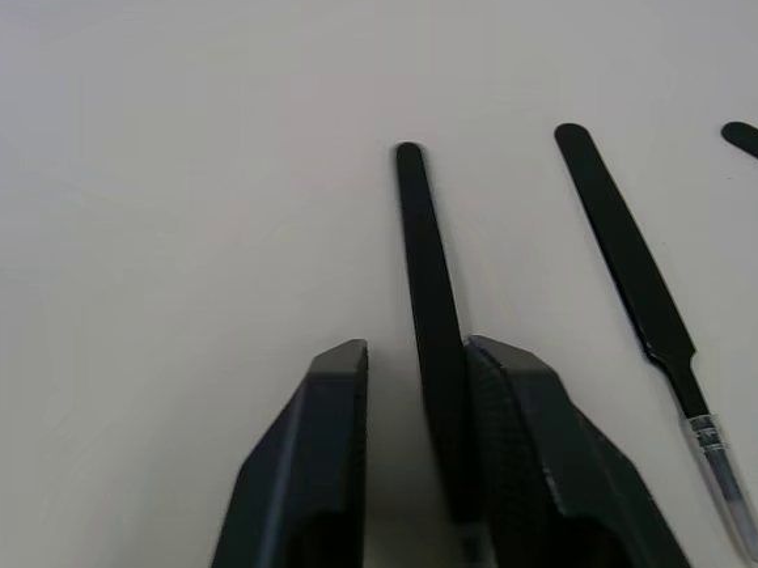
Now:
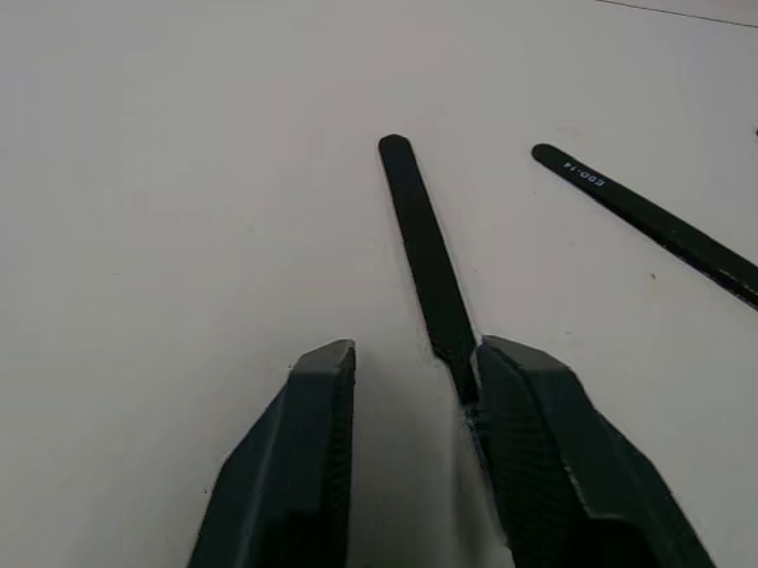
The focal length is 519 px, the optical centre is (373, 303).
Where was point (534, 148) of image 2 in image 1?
[724, 128]
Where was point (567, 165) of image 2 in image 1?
out of view
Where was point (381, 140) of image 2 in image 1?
[554, 128]
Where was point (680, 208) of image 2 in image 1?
out of view
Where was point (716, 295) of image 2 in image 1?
out of view
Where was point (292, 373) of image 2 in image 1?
on the gripper
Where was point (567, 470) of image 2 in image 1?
on the gripper
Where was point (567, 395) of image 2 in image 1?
on the gripper
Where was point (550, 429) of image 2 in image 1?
on the gripper
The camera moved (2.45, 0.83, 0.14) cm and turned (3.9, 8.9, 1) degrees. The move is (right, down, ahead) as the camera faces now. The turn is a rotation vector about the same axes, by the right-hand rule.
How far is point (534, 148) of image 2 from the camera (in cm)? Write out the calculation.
Same point in image 1: (724, 128)
Lens distortion: small
With the camera's turn undone = (724, 128) rotated by (-3.9, -8.9, -1) degrees = (609, 175)
Disparity in x = 609 - 534 = 75 px
Pixels from centre = 609 - 373 = 236 px
Depth = (focal length * move right - pixels from centre * move ahead) / disparity = (519 * 2.45 - 236 * 0.14) / 75 = (1271.55 - 33.04) / 75 = 1238.51 / 75 = 16.5 cm
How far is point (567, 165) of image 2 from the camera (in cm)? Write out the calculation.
Same point in image 1: out of view, so can't triangulate
Depth: about 15.3 cm
